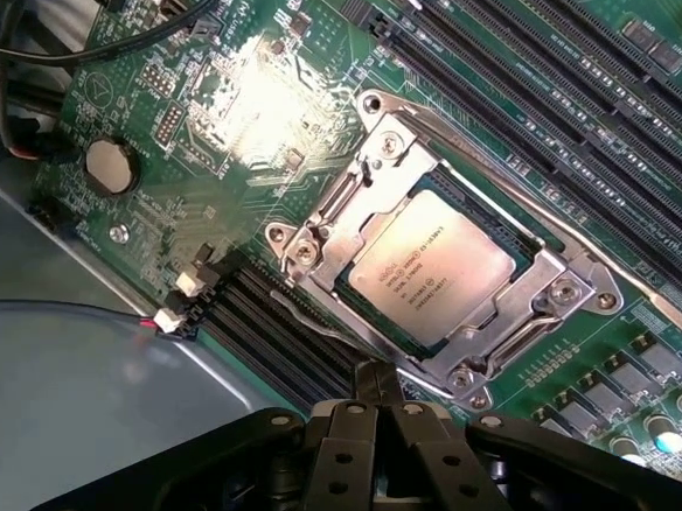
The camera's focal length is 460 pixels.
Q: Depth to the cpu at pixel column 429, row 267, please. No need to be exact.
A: 15 centimetres
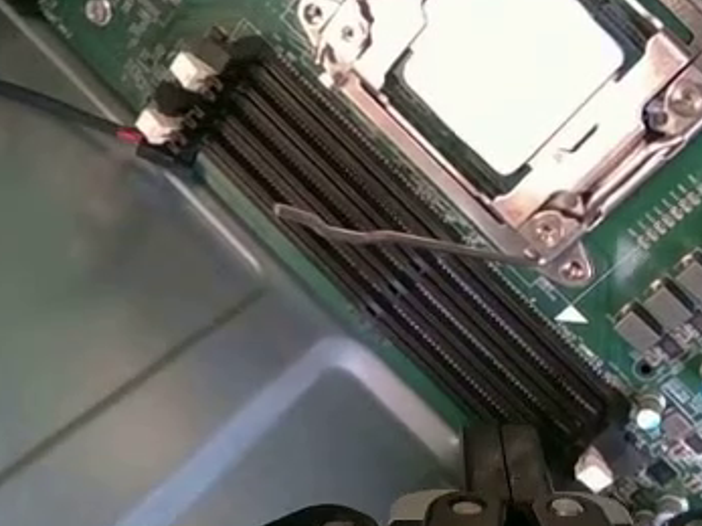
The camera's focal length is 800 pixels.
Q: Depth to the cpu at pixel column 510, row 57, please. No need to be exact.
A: 18 centimetres
